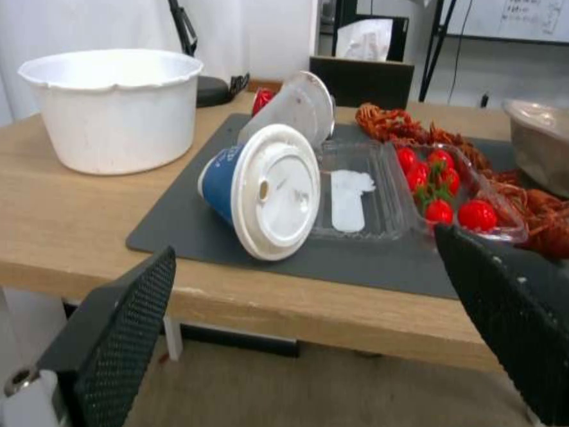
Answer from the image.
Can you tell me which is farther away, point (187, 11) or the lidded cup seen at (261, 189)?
Point (187, 11)
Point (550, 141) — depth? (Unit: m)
~0.382 m
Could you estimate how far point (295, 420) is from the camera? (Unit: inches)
~40.1 in
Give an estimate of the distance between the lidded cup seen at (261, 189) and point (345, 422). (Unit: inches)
~37.8 in
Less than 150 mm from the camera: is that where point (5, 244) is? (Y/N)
N
